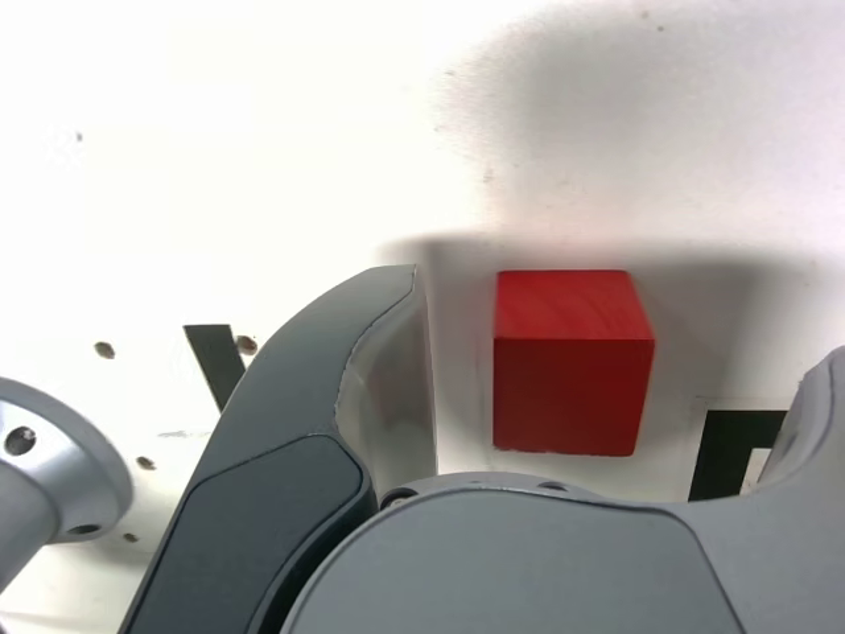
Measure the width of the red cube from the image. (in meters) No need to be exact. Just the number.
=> 0.04
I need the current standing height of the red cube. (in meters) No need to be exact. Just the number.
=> 0.04
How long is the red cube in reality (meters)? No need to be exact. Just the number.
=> 0.05
